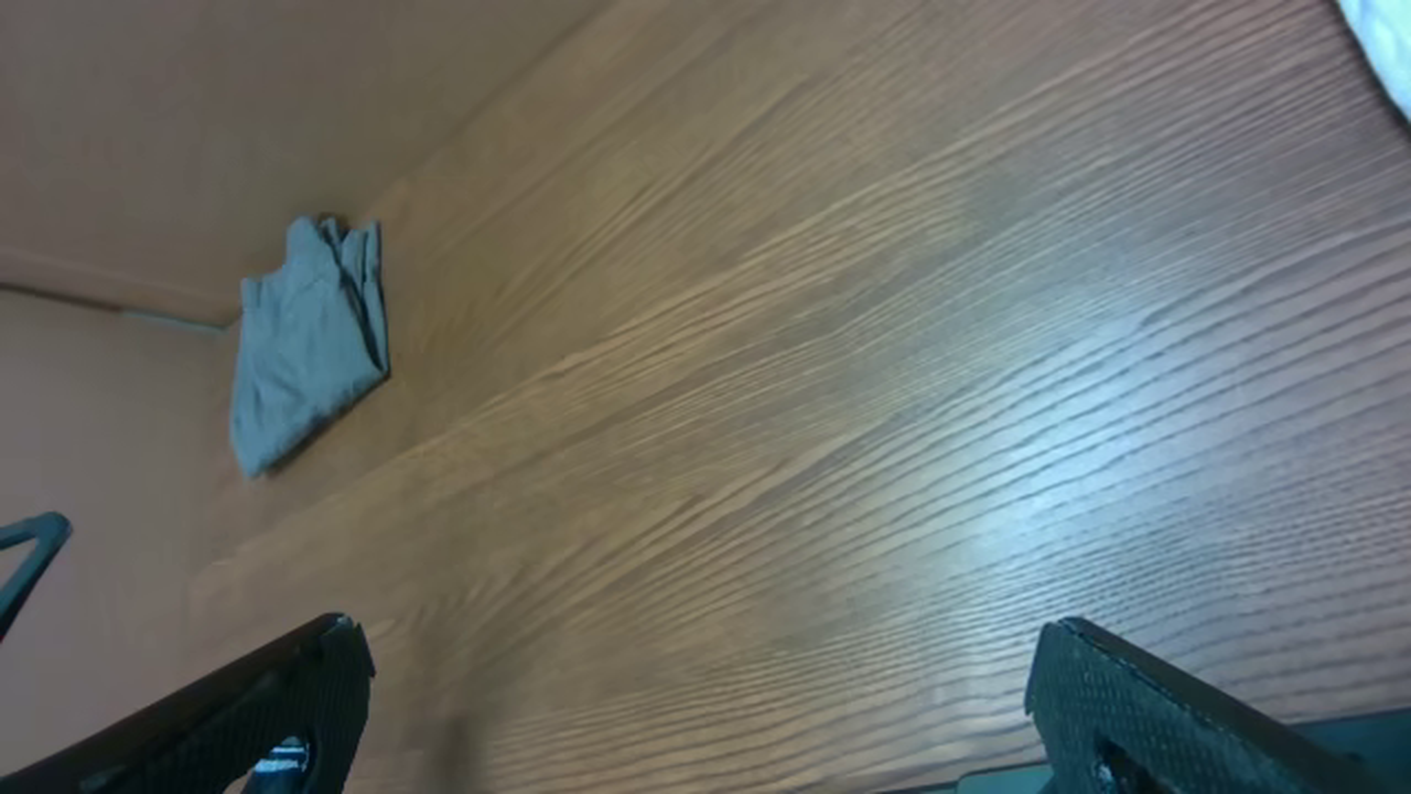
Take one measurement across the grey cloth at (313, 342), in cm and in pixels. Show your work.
Real span: about 27.5 cm
Edge pixels: (304, 438), (325, 221)
Span in pixels = sqrt((325 - 304)^2 + (438 - 221)^2) = 218 px
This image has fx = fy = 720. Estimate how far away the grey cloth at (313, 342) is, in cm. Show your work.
Distance from the camera = focal length * real span / span in pixels = 720 * 27.5 / 218 = 90.8 cm
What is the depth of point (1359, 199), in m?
0.34
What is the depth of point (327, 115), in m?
0.78
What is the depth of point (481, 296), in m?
0.73
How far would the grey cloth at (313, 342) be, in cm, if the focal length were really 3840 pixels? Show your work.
Distance from the camera = focal length * real span / span in pixels = 3840 * 27.5 / 218 = 484.4 cm
